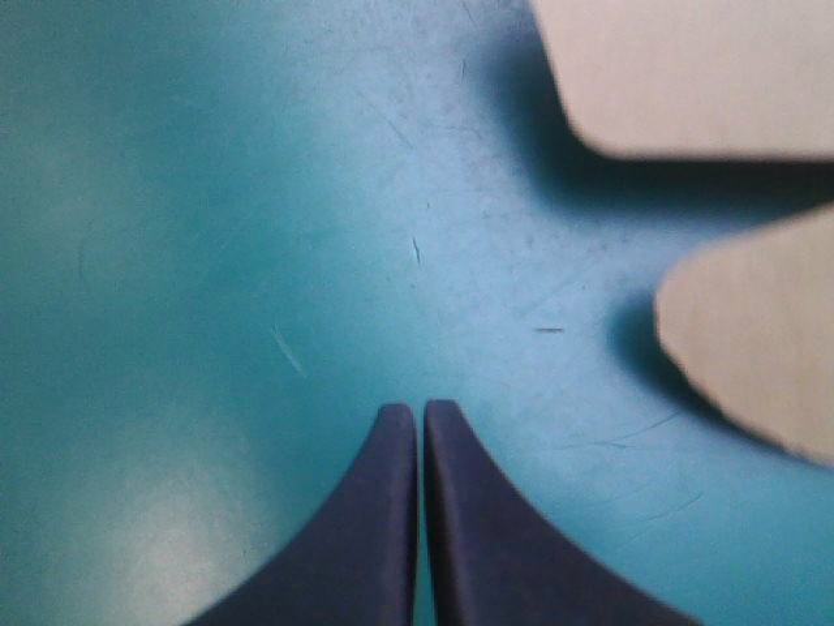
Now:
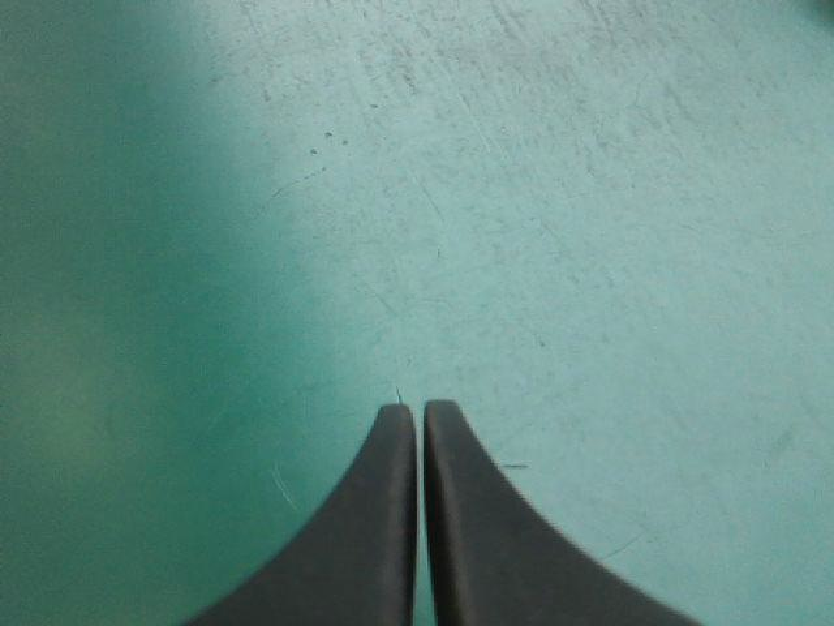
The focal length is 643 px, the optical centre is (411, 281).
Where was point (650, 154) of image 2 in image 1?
out of view
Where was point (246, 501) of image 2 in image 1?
[247, 361]
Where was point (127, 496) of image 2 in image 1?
[114, 353]
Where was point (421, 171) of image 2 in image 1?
out of view
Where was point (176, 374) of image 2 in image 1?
[156, 217]
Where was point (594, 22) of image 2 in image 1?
out of view
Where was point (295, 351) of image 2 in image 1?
[293, 191]
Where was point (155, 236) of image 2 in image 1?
[114, 41]
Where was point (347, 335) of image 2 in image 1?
[354, 173]
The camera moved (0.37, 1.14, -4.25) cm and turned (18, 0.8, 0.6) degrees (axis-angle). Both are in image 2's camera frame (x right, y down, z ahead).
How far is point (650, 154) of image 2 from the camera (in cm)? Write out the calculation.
Match in image 1: out of view, so can't triangulate
Depth by eye ≈ 32.3 cm
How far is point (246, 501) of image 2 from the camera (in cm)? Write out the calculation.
Match in image 1: (247, 361)
Lens distortion: small
Without the rotation = (247, 361) rotated by (-18, -0.8, -0.6) degrees = (223, 585)
Parallax in y = 585 - 501 = 84 px
Pixels from centre = 585 - 281 = 304 px
Depth = (focal length · move down - pixels from centre · move ahead) / parallax = (643 · 1.14 - 304 · (-4.25)) / 84 = (733.02 - (-1292)) / 84 = 2025.02 / 84 = 24.1 cm
